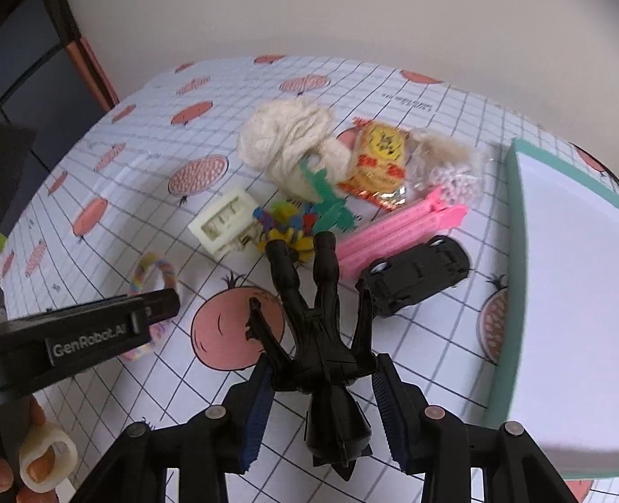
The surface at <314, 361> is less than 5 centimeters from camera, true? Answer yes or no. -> No
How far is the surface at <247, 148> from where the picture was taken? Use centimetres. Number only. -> 22.8
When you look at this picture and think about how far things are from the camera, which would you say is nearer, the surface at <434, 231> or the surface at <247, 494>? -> surface at <247, 494>
